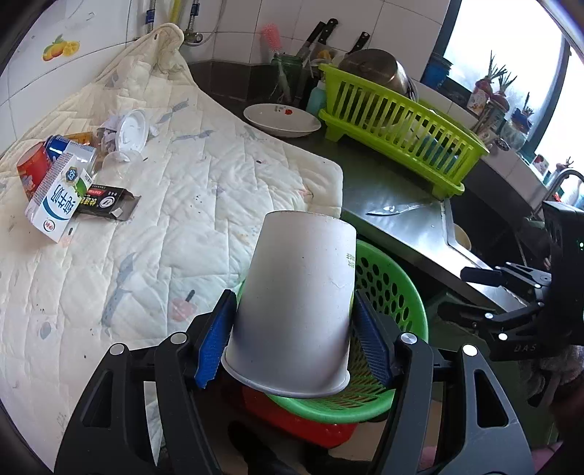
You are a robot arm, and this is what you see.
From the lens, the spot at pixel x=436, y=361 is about 6.3 cm away.
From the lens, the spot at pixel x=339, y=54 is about 57.2 cm away.
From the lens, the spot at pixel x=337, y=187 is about 34.1 cm away.
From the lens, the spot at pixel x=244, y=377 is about 8.7 cm away.
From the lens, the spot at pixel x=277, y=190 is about 32.3 cm away.
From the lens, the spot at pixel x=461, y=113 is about 50.7 cm away.
